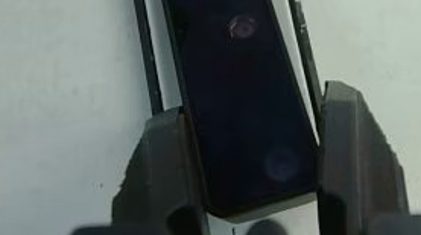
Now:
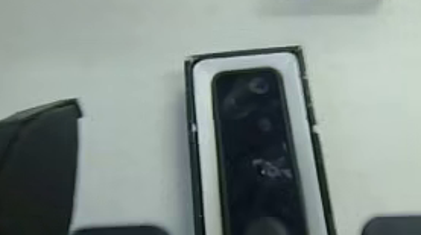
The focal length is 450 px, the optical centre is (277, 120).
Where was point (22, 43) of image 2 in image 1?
out of view
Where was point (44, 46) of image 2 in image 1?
out of view
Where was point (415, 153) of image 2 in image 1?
out of view
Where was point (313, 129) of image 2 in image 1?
out of view
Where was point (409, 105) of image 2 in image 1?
out of view
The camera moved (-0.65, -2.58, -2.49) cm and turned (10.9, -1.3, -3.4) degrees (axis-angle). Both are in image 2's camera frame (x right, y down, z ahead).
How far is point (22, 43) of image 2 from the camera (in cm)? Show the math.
Same point in image 1: out of view, so can't triangulate
Depth ≈ 20.2 cm
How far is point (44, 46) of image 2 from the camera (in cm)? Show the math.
Same point in image 1: out of view, so can't triangulate
Depth ≈ 20.2 cm
